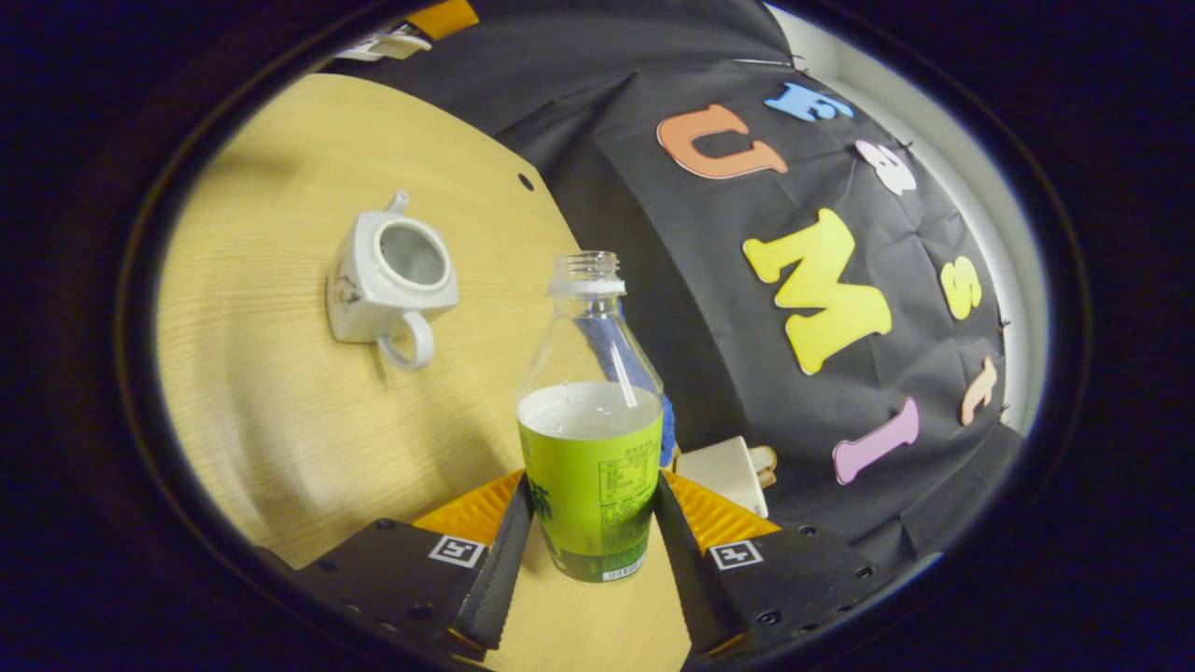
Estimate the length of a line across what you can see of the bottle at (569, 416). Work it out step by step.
Physical span: about 5.4 cm
Edges: (517, 416), (662, 416)
Apparent span = 662 - 517 = 145 px
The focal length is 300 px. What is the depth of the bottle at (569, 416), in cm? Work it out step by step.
Distance from the camera = focal length * physical span / apparent span = 300 * 5.4 / 145 = 11.2 cm
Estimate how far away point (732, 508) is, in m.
0.09
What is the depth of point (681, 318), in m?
0.66
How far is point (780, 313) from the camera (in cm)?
59.4
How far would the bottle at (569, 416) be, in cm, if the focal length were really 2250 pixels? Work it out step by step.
Distance from the camera = focal length * physical span / apparent span = 2250 * 5.4 / 145 = 83.8 cm
